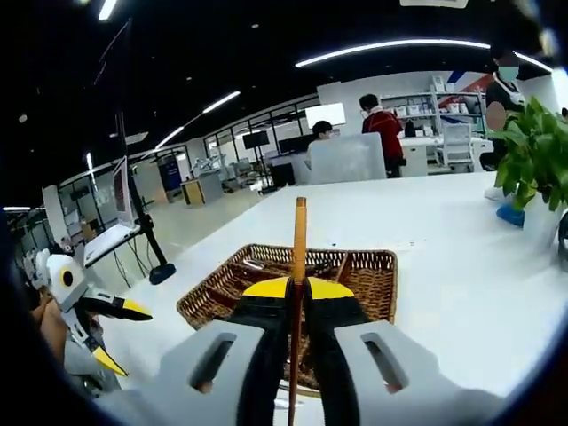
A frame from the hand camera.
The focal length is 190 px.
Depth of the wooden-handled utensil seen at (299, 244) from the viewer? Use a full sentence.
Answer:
Seen from the camera, the wooden-handled utensil seen at (299, 244) lies at a depth of 0.107m.
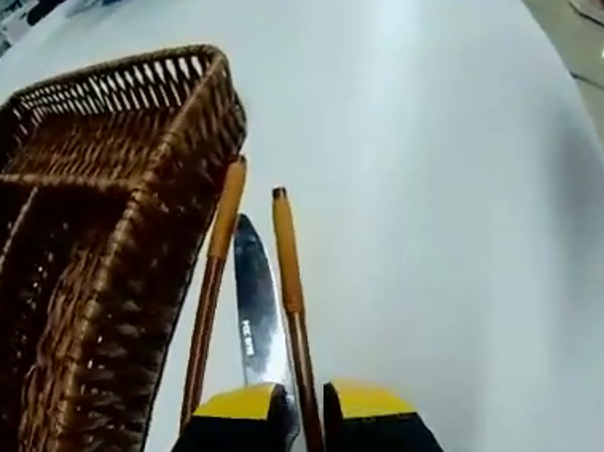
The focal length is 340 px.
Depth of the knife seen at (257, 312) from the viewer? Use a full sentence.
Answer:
Seen from the camera, the knife seen at (257, 312) lies at a depth of 0.135m.
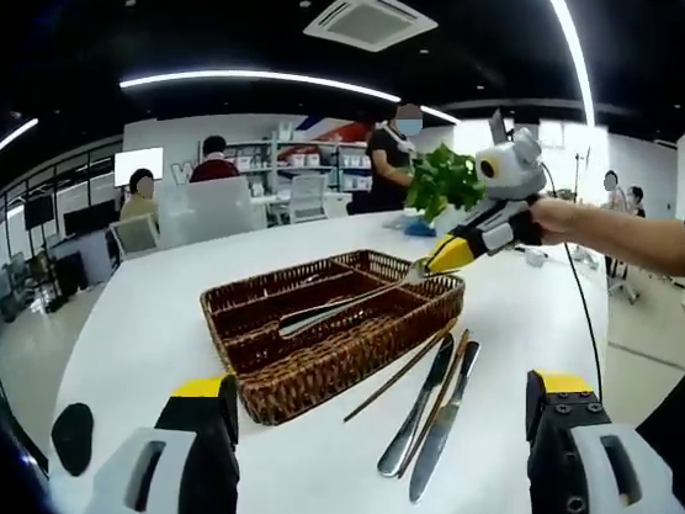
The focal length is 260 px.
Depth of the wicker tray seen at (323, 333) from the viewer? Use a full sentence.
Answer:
Seen from the camera, the wicker tray seen at (323, 333) lies at a depth of 0.321m.
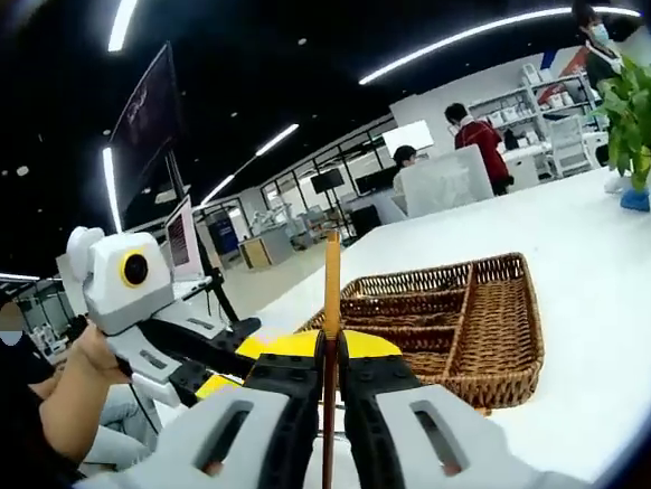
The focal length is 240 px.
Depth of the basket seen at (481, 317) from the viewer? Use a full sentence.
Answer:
Seen from the camera, the basket seen at (481, 317) lies at a depth of 0.279m.
